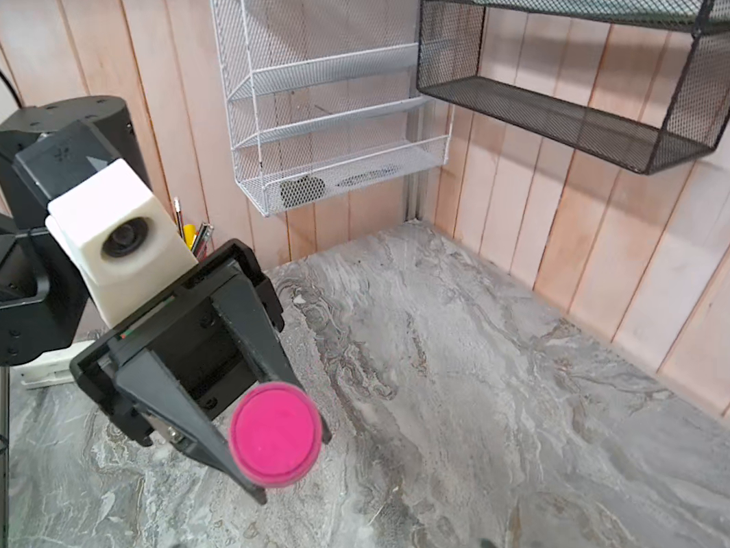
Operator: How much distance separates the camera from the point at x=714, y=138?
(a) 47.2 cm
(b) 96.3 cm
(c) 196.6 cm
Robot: (a)
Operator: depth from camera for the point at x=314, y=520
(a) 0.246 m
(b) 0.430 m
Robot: (b)
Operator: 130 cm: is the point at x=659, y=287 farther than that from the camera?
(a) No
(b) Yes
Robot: (a)
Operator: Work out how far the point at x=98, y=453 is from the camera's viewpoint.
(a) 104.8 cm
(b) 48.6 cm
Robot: (b)
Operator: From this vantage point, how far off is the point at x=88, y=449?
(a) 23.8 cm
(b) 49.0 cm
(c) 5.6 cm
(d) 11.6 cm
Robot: (b)
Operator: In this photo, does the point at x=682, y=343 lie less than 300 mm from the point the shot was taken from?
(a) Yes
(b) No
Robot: (b)
